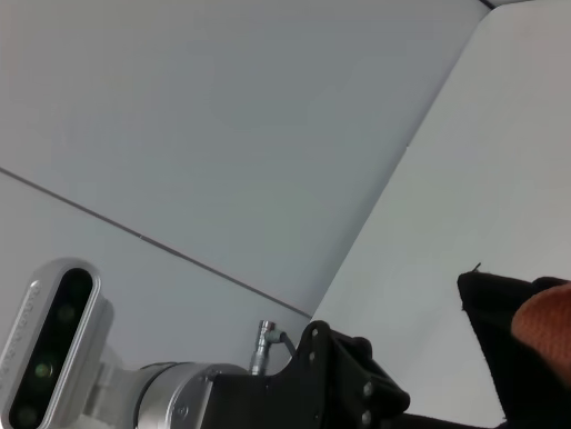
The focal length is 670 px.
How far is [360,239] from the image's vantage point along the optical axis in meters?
0.76

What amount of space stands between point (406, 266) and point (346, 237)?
12.6cm

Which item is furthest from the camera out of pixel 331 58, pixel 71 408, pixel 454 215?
pixel 331 58

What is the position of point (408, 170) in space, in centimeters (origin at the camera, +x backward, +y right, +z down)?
(-73.8, 13.4, -4.8)

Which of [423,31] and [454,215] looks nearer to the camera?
[454,215]

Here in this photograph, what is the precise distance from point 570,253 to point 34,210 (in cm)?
47.9

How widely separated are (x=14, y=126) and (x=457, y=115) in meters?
0.44

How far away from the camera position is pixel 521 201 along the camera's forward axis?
1.838 ft

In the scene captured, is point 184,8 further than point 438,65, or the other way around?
point 438,65

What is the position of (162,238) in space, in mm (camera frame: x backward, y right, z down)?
(-706, -129, 25)

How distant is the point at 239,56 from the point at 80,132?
177 mm

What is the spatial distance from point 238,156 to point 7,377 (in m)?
0.44

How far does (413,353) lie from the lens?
1.935ft

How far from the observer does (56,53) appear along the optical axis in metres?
0.63

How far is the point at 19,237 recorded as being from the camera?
656 millimetres

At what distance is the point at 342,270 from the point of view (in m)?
0.76

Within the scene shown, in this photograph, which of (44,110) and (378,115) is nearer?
(44,110)

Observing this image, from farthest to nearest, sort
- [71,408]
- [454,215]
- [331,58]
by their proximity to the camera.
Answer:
[331,58], [454,215], [71,408]

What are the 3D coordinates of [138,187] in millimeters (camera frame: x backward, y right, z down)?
(-686, -151, -28)

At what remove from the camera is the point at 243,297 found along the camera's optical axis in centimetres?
75.0

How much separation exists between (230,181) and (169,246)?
9.4 cm

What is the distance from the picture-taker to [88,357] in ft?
1.09

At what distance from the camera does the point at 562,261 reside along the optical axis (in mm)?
495
